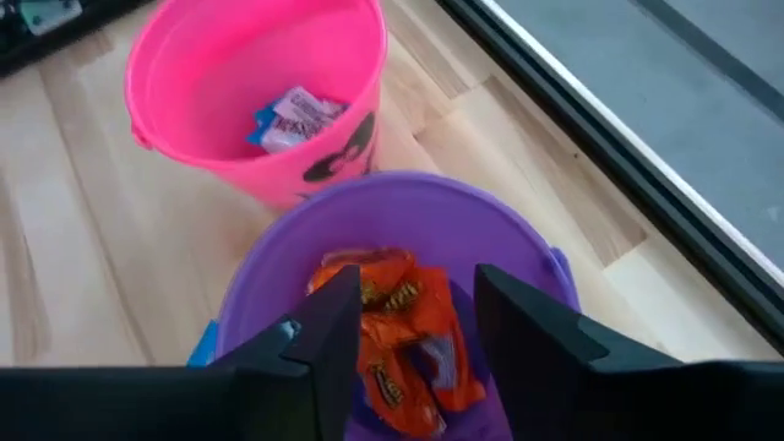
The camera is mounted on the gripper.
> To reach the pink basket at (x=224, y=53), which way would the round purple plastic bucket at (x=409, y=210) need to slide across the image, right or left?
left
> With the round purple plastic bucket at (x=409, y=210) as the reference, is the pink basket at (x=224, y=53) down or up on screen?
up
